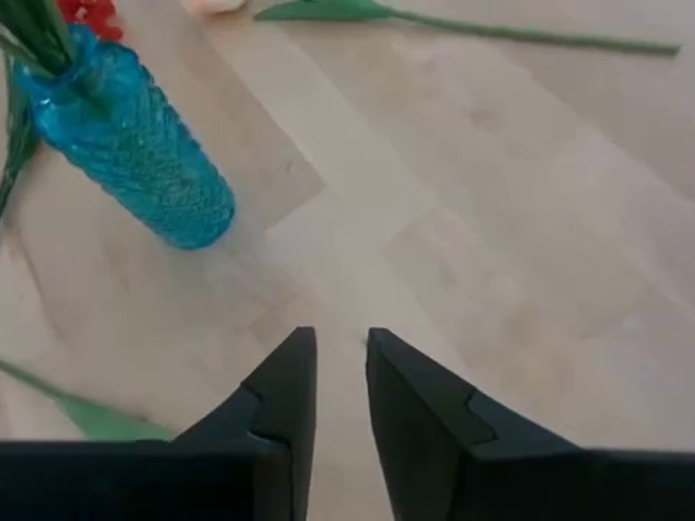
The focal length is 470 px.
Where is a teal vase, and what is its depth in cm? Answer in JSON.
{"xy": [103, 115], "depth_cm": 18.8}
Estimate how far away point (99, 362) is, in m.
0.277
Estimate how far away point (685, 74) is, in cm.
26.2
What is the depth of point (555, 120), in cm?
27.0
